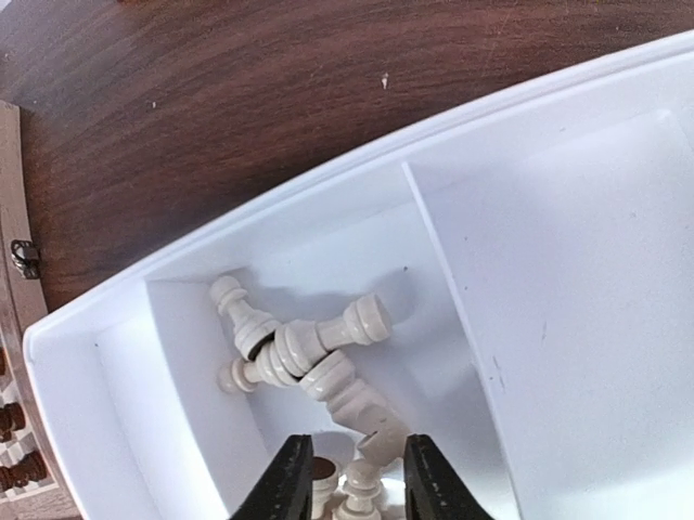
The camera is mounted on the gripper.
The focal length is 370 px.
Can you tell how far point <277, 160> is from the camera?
125 millimetres
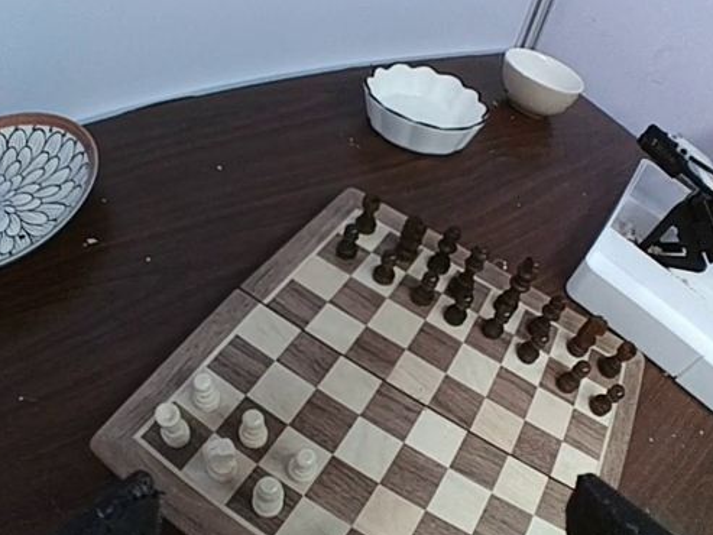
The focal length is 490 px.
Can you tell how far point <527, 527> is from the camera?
246 millimetres
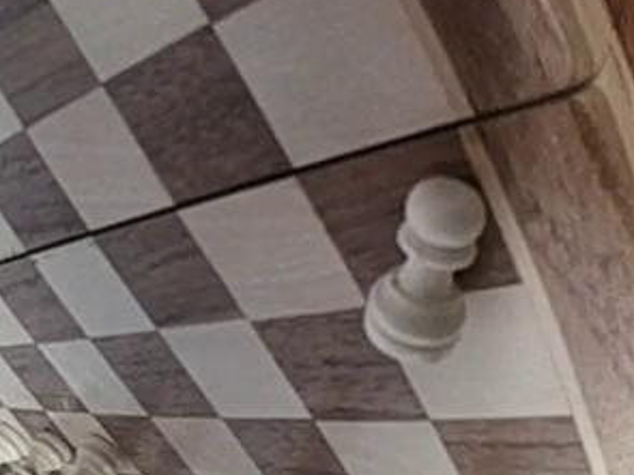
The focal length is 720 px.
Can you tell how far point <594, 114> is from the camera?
92 millimetres
